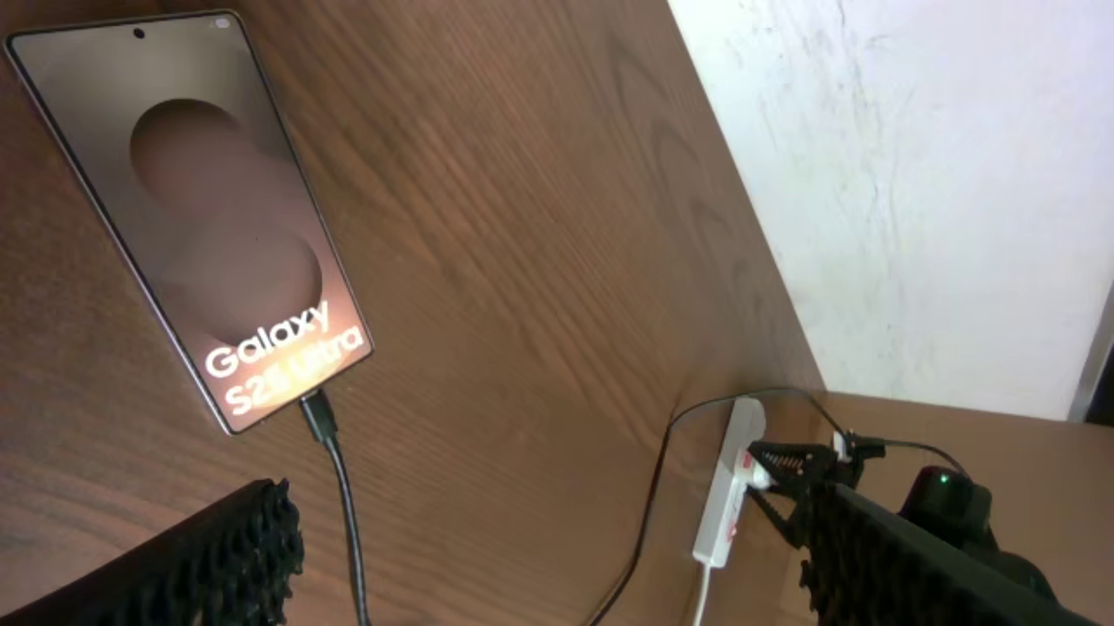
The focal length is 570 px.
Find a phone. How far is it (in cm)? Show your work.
Position in the image: (148, 87)
Endpoints: (115, 239), (289, 139)
Span in the image = sqrt((289 - 115)**2 + (239 - 139)**2) = 201 px
Actual span ~ 7.7 cm
Distance from the camera = focal length * actual span / span in the image = 570 * 7.7 / 201 = 21.8 cm
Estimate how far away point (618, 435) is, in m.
0.509
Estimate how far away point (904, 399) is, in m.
1.041
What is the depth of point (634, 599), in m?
0.555
